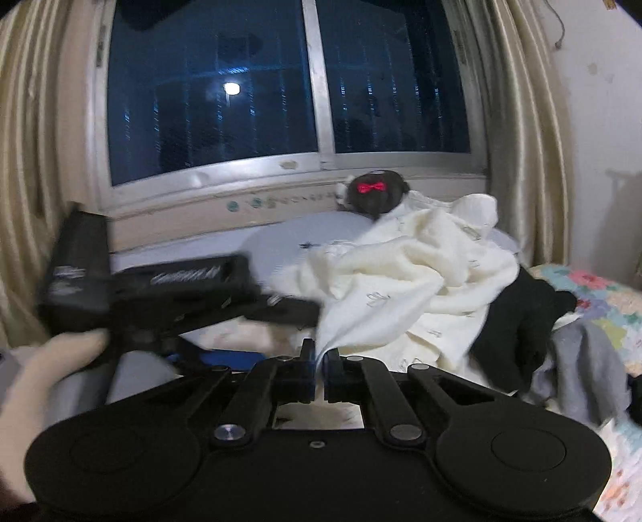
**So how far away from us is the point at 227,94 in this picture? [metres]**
0.787 m.

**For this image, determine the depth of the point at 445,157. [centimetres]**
101.3 cm.

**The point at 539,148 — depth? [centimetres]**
76.0 cm.

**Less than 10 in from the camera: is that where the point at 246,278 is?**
Yes.

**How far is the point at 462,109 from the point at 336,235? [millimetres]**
902 mm.

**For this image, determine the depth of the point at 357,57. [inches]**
35.8 in.

